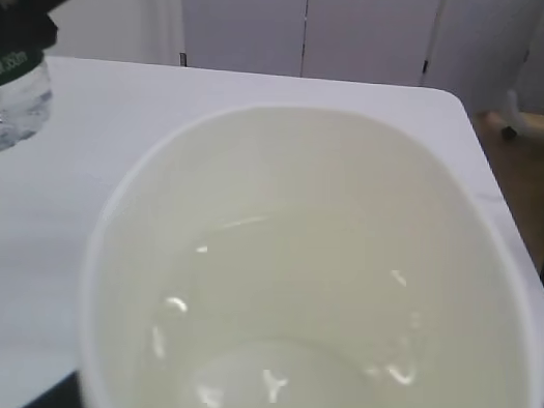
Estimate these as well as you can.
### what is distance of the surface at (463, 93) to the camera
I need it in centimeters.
136.7 cm

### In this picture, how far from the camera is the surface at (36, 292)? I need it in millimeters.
295 mm

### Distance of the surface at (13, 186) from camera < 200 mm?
No

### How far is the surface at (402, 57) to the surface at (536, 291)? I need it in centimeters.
107.2 cm

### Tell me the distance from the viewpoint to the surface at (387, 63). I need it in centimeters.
129.9 cm

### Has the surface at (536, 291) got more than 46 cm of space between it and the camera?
No

